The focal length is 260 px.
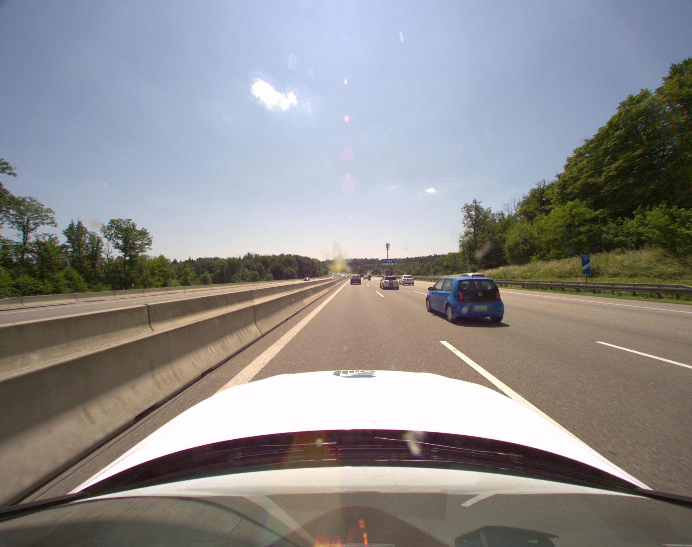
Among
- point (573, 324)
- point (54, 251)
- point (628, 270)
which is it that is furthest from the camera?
point (54, 251)

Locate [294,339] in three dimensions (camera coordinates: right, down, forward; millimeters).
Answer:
(-1370, 1595, 6236)

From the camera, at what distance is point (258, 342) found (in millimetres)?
5930

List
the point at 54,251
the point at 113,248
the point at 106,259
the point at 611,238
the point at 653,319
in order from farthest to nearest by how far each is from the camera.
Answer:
the point at 113,248 > the point at 106,259 > the point at 54,251 > the point at 611,238 > the point at 653,319

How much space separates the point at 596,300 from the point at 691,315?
5.60 meters

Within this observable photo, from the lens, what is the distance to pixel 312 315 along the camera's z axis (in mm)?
9883

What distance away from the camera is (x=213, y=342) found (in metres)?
4.52

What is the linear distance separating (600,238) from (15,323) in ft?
128

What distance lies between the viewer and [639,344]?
552cm

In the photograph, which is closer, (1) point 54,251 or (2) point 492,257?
(1) point 54,251

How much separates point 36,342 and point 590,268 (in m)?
28.4

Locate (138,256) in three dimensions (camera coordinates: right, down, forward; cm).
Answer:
(-5820, -423, 7113)

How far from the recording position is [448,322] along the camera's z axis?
8.20m

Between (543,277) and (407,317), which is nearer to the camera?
(407,317)

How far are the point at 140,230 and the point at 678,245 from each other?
8882 cm

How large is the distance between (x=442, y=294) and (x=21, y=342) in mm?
9442

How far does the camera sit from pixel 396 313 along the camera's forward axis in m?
10.2

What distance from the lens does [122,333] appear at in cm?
531

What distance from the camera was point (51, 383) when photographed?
2.15 metres

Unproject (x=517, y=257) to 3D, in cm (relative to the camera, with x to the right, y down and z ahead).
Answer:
(2931, -257, 4550)

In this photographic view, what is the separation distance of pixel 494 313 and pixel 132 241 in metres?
81.8

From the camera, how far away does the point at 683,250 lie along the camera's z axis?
57.1 ft

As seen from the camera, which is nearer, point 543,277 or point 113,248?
point 543,277
